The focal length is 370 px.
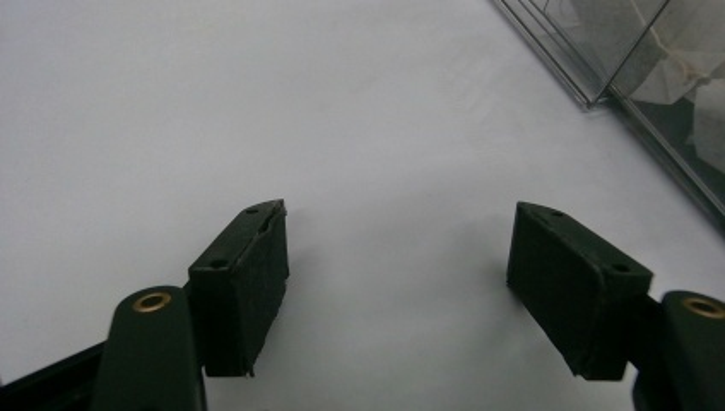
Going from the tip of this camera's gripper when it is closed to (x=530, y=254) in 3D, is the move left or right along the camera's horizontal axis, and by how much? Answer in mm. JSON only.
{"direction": "right", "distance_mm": 29}

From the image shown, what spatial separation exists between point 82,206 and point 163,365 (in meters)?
0.100

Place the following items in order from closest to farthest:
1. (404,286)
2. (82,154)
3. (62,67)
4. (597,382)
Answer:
1. (597,382)
2. (404,286)
3. (82,154)
4. (62,67)

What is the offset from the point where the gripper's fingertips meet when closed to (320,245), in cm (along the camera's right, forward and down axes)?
(-2.2, 0.0, 0.5)

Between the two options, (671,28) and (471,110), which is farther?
(471,110)

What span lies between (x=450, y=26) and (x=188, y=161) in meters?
0.124

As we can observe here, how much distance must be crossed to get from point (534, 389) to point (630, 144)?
3.68 inches

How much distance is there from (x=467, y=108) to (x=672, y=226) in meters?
0.076

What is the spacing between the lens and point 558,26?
0.153 m

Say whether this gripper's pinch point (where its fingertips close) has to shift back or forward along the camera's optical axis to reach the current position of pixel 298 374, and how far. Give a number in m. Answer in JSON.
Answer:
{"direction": "back", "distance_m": 0.018}

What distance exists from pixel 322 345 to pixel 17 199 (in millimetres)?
114

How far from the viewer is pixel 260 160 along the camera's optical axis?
129 millimetres

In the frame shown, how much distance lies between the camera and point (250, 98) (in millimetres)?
144

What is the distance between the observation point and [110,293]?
0.106 metres

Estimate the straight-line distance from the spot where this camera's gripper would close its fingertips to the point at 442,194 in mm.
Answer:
21

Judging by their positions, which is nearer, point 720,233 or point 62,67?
point 720,233

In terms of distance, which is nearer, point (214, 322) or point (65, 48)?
point (214, 322)

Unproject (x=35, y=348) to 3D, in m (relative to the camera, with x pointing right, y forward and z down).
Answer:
(-0.088, 0.099, 0.038)

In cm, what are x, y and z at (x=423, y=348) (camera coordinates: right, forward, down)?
(1.6, 9.8, 3.8)

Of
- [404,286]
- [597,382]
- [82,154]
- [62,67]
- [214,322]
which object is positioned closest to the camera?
[214,322]

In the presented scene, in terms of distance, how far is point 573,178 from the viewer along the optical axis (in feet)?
0.406

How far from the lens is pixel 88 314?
104mm

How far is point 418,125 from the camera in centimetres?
13.6

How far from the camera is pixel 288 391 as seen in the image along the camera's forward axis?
0.306 ft

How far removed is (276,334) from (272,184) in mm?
49

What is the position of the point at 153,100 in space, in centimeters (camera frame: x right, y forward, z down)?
(-8.2, 14.4, -4.1)

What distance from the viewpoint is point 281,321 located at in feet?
0.335
